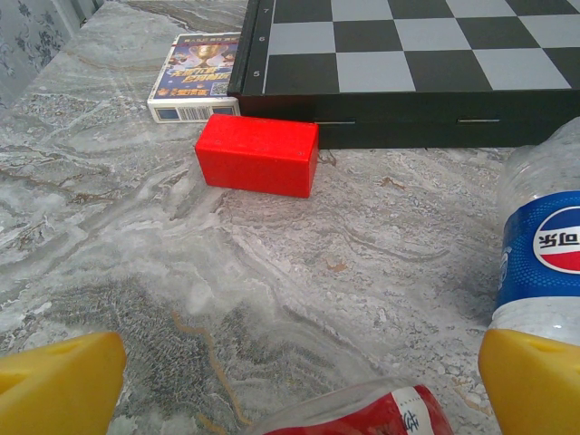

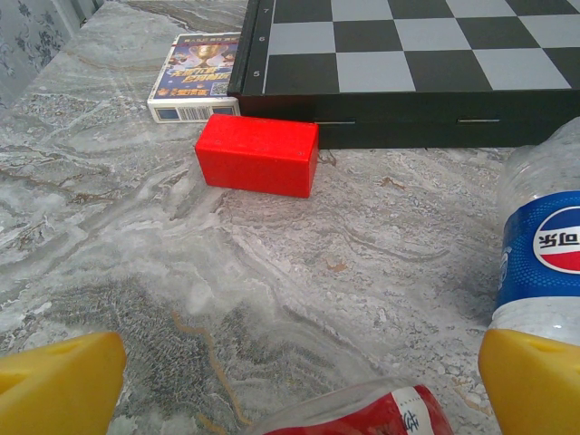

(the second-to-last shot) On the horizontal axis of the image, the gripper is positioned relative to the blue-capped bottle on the left.
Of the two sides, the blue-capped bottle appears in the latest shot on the right.
